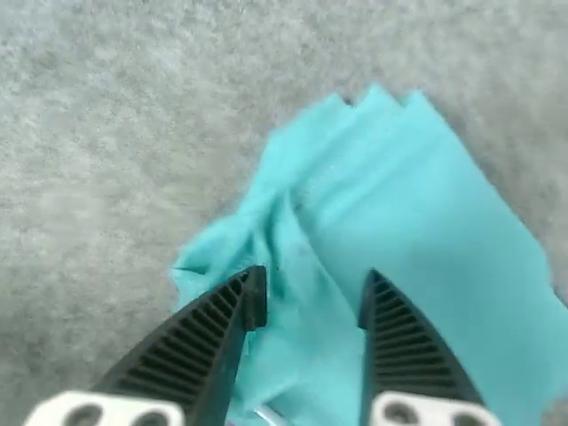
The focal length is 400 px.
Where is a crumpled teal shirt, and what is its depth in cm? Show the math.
Position in the image: (417, 204)
Endpoints: (178, 255), (545, 255)
Size in the image = 545 - 178 = 367 px
Real size ~ 14.7 cm
Depth = focal length * real size / size in the image = 400 * 14.7 / 367 = 16.0 cm
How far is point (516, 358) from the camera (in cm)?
16.6
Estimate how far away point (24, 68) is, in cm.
17.6
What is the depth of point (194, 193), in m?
0.183
